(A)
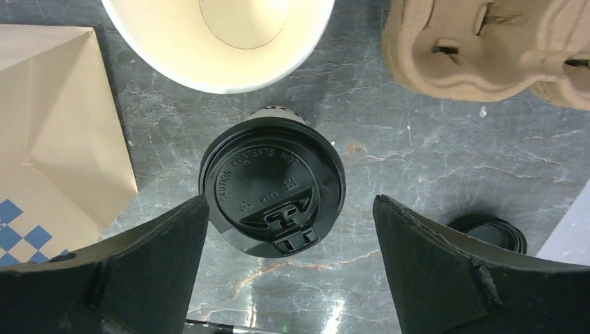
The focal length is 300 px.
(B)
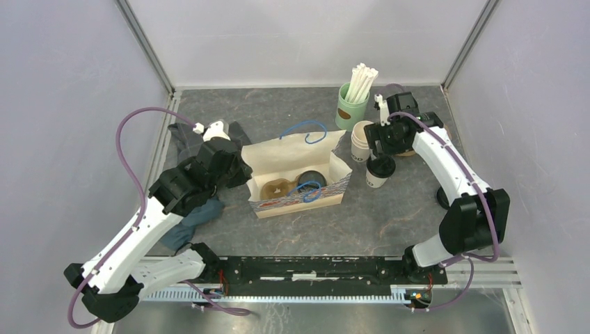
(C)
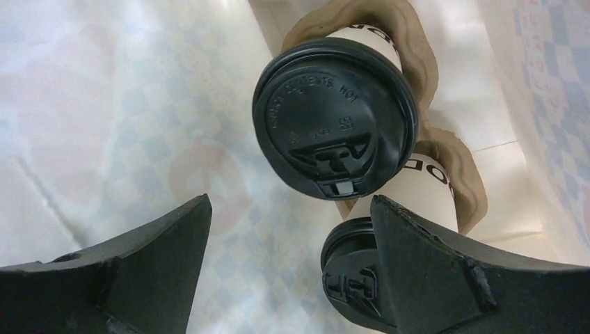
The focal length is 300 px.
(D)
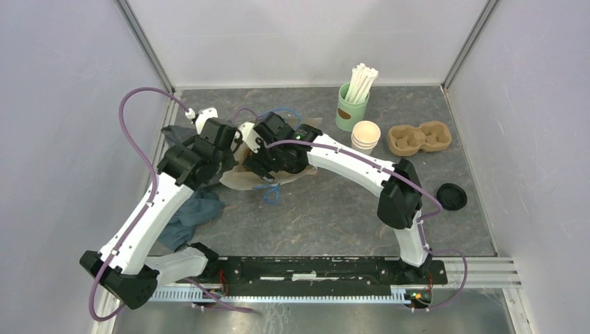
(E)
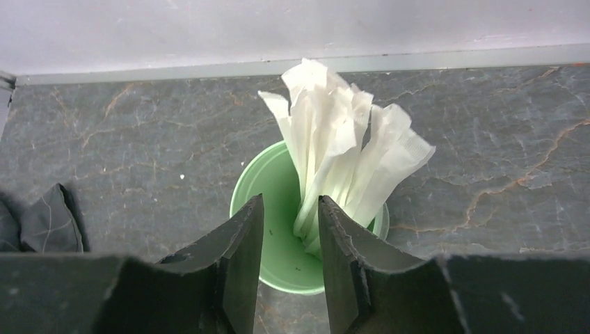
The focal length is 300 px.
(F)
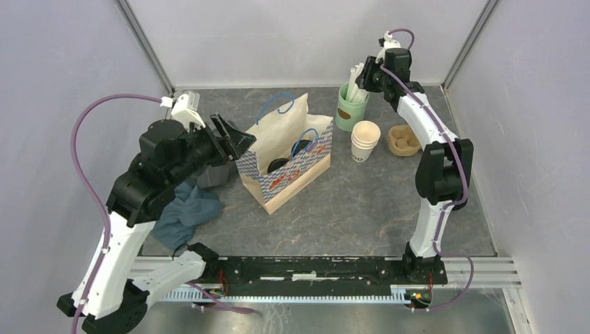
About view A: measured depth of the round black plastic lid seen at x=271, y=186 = 17.0 centimetres
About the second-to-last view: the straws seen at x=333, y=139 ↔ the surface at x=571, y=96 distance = 29.8 centimetres
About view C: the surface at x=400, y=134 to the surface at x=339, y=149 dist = 3.0 centimetres
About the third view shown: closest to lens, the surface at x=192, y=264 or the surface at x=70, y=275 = The surface at x=70, y=275
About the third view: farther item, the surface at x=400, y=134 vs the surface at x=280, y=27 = The surface at x=280, y=27
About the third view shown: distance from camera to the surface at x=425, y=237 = 9.1 centimetres
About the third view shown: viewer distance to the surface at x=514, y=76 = 29.1 centimetres
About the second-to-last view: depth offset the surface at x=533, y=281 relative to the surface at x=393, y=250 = -4.9 centimetres
